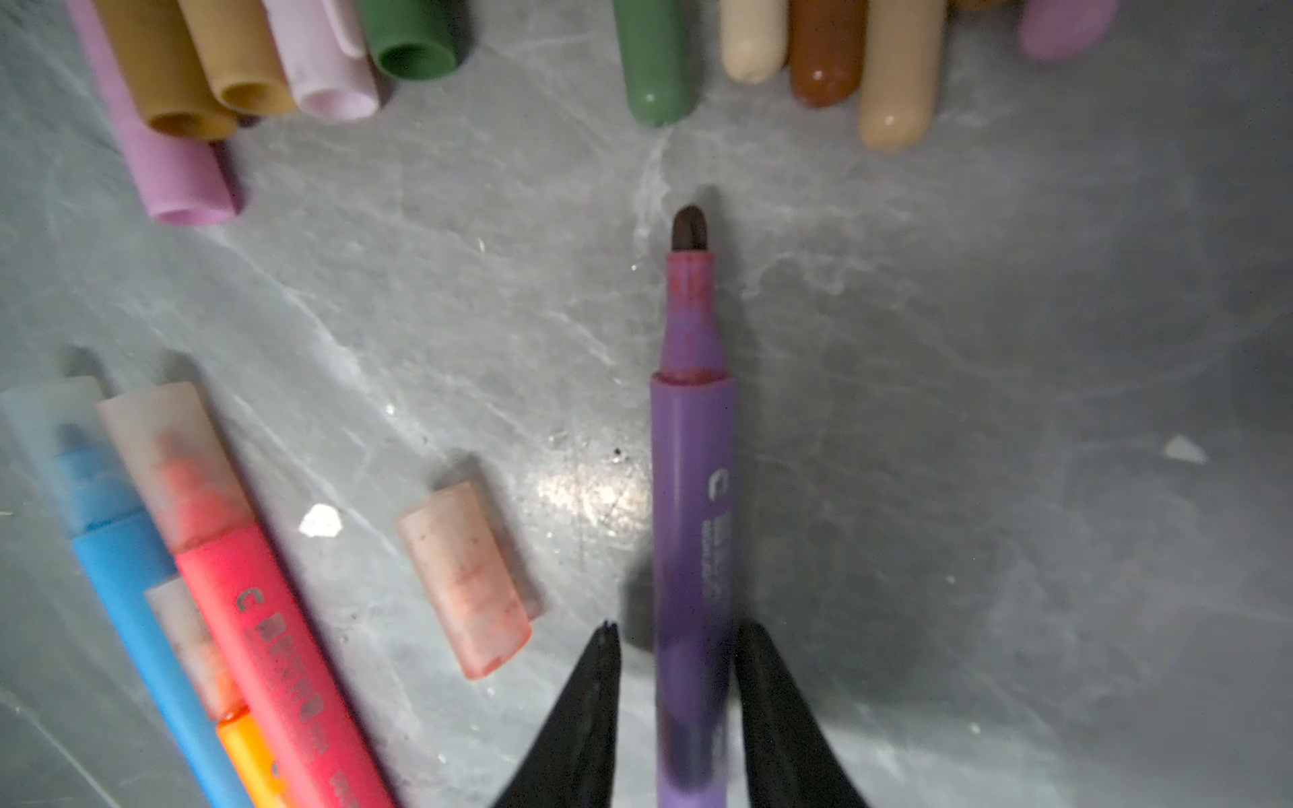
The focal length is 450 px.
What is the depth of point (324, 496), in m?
0.111
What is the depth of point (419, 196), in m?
0.089
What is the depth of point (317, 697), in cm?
11.7
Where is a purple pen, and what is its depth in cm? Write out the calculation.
Position in the image: (693, 385)
Opposite edges: (653, 507), (732, 507)
Size in the image = 732 - 653 = 79 px
True size ≈ 1.4 cm
Depth = focal length * true size / size in the image = 450 * 1.4 / 79 = 8.0 cm
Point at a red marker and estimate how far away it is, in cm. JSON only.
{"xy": [159, 425], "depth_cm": 10.4}
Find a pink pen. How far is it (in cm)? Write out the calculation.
Position in the image: (316, 31)
Opposite edges: (284, 67), (363, 45)
Size in the image = sqrt((363 - 284)^2 + (67 - 45)^2) = 82 px
True size ≈ 1.4 cm
Depth = focal length * true size / size in the image = 450 * 1.4 / 82 = 7.7 cm
